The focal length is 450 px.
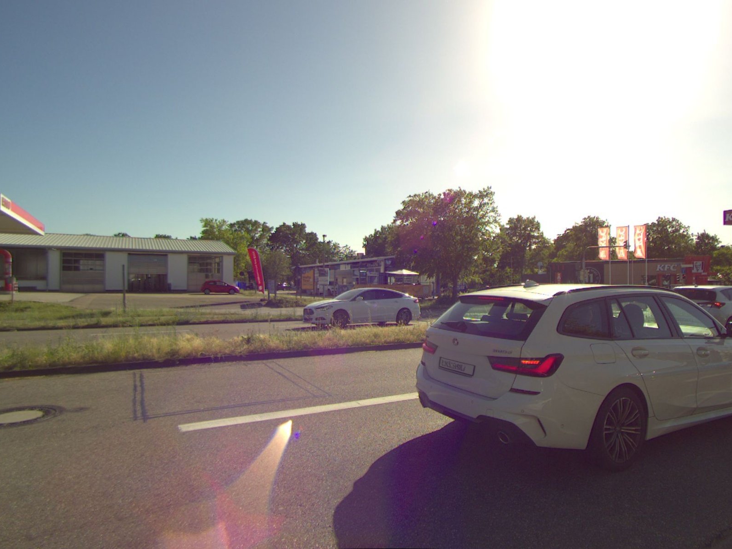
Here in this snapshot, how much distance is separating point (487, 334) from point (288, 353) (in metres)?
5.81

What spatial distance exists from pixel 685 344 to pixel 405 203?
30.9 metres

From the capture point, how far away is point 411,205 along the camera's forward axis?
31.3m

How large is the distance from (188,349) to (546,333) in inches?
262

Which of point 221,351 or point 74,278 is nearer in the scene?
point 221,351

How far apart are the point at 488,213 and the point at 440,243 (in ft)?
14.6

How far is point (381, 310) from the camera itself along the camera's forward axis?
57.4 feet

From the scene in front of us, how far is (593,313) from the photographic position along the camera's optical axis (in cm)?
572

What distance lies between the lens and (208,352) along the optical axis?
27.1ft

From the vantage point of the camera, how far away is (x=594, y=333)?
3574mm

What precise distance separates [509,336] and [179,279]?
2168 inches

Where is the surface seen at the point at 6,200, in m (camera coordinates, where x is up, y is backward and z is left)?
(4.43, -29.29, 22.11)

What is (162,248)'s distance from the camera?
52633mm

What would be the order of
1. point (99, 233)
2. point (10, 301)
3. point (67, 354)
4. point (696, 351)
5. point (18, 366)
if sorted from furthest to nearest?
point (99, 233) → point (10, 301) → point (67, 354) → point (18, 366) → point (696, 351)

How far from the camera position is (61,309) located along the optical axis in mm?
21903

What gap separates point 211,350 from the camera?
8.39 meters

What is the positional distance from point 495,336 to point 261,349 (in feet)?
20.0

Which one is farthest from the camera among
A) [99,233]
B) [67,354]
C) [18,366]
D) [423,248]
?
[99,233]

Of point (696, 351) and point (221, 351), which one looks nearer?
point (696, 351)

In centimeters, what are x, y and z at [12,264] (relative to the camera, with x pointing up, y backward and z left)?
(96, -4670, 3472)

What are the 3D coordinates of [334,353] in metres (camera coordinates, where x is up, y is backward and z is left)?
(-1.48, -8.86, 0.60)

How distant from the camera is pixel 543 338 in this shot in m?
3.36

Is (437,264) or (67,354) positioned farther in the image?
(437,264)
